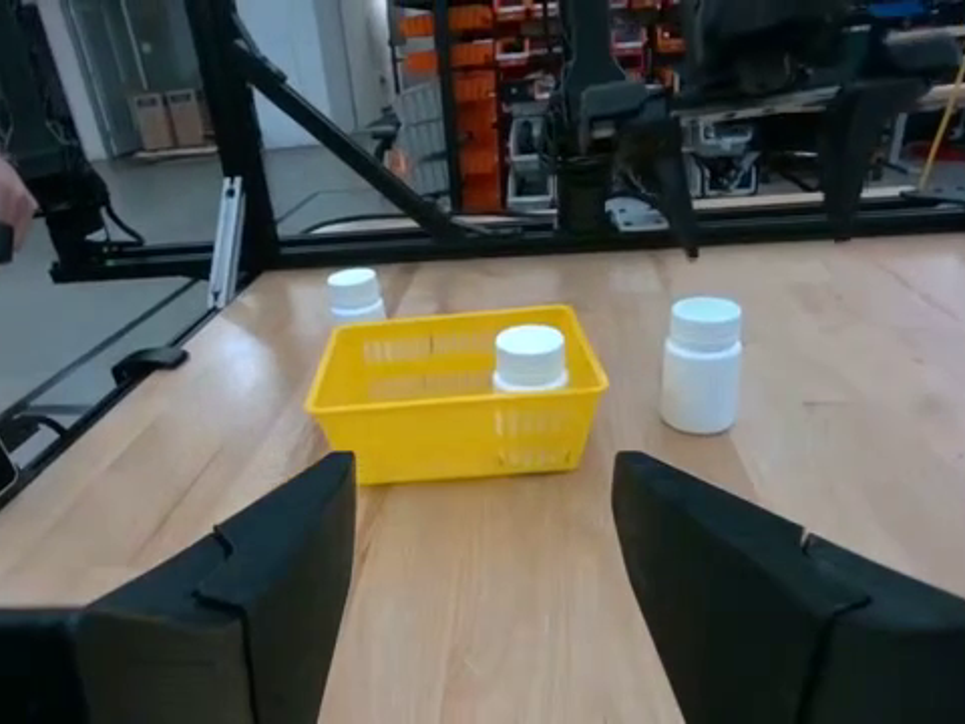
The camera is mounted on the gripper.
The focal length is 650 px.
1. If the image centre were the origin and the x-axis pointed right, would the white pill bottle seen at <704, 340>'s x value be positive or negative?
positive
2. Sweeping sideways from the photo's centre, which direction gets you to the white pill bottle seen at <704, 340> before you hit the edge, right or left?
right
